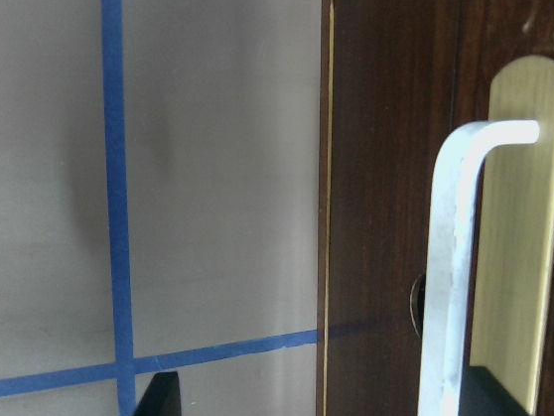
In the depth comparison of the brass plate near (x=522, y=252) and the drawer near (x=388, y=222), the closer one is the brass plate.
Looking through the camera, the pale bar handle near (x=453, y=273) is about 14.7 centimeters away.
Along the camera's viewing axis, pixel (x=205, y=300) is 28.4 centimeters out.
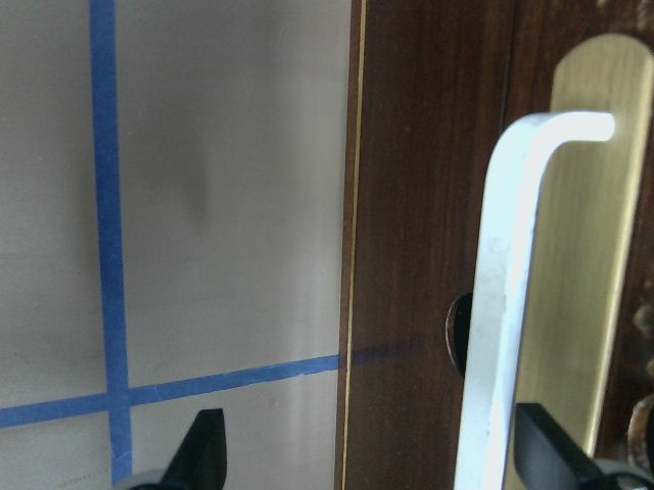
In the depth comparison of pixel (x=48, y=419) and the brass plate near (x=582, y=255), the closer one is the brass plate near (x=582, y=255).
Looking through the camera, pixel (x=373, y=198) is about 25.1 centimeters away.
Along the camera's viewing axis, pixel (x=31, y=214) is 21.0 centimeters out.
